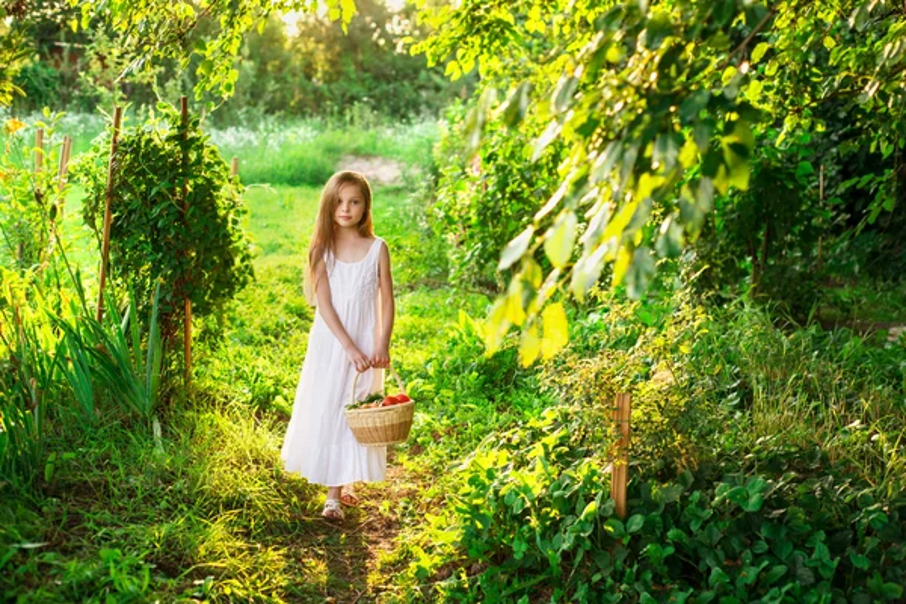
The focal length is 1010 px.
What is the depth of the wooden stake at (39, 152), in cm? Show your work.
Edge pixels: (39, 128), (38, 171)
Physical size: about 25.0 cm
Apparent size = sqrt((39 - 38)^2 + (171 - 128)^2) = 43 px
Distance from the camera = focal length * physical size / apparent size = 1010 * 25.0 / 43 = 587.2 cm
